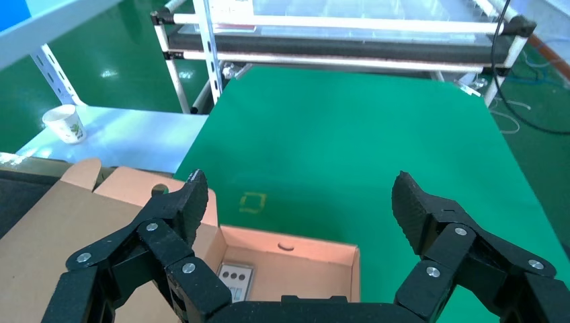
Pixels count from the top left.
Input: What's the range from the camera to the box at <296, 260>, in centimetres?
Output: 38.3
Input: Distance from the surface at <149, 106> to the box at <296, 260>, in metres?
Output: 1.858
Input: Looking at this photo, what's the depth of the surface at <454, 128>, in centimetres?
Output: 56.6
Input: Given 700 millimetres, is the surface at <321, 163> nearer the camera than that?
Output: yes
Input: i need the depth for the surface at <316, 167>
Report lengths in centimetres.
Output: 49.8
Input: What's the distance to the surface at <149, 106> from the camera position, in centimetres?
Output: 192.0
